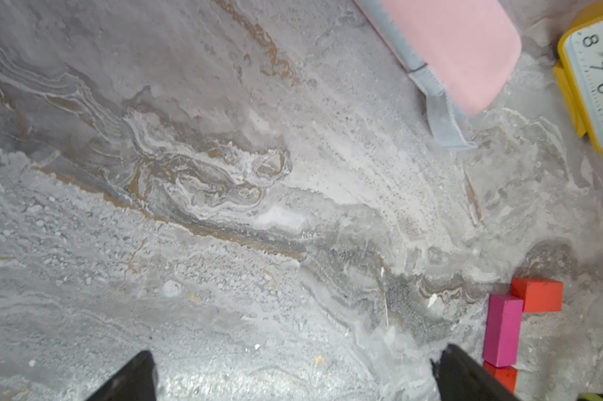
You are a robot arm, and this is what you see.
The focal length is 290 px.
lateral delta fingertips to the red block near (542, 293)
Use inches.
Answer:
It's 10 inches to the right.
